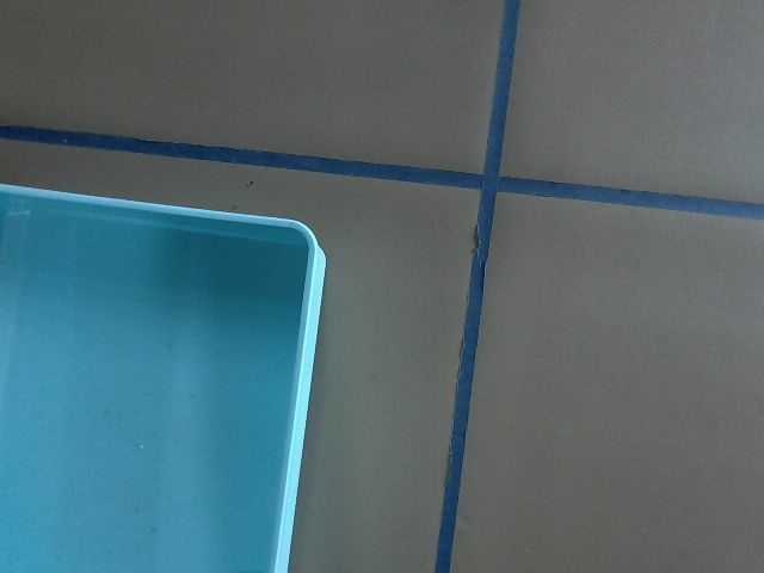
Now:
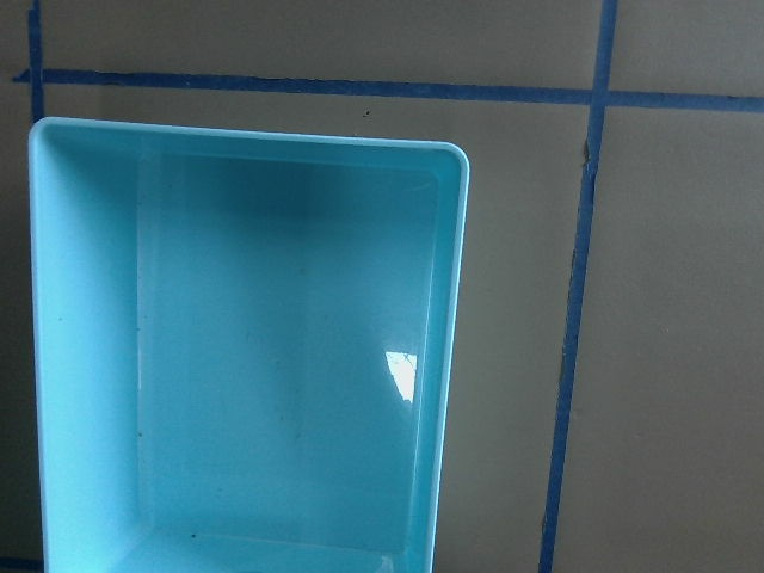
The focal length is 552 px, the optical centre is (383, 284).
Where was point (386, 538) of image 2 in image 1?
out of view
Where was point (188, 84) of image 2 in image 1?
[65, 141]
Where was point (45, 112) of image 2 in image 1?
out of view
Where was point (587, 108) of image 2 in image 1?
[478, 192]
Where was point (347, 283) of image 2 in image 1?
[218, 361]
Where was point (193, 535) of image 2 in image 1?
out of view
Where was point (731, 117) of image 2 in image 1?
[625, 211]
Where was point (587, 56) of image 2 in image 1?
[479, 141]
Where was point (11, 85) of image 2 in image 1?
out of view
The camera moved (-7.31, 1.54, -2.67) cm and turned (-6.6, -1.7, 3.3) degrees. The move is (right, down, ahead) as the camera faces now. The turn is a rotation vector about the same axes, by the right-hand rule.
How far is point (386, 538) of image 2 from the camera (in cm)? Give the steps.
Same point in image 1: out of view, so can't triangulate
Estimated depth ≈ 44.3 cm
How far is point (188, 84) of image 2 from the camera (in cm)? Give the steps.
Same point in image 1: (65, 141)
Lens distortion: small
Without the rotation = (65, 141) rotated by (6.6, 1.7, -3.3) degrees = (66, 93)
Parallax in x = 66 - 188 = -122 px
Pixels from centre = 66 - 383 = -317 px
Depth = (focal length · move right - pixels from centre · move ahead) / parallax = (552 · (-7.31) - (-317) · (-2.67)) / (-122) = (-4035.12 - 846.39) / (-122) = -4881.51 / (-122) = 40.0 cm
